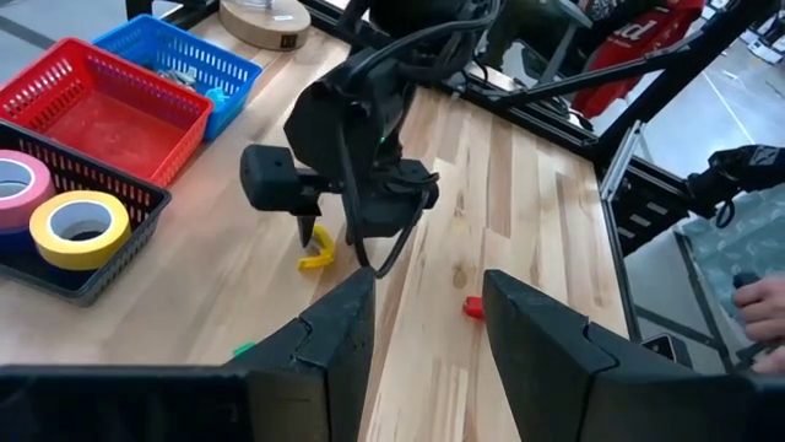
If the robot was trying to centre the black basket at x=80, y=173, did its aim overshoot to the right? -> yes
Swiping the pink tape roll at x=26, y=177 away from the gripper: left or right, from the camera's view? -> left
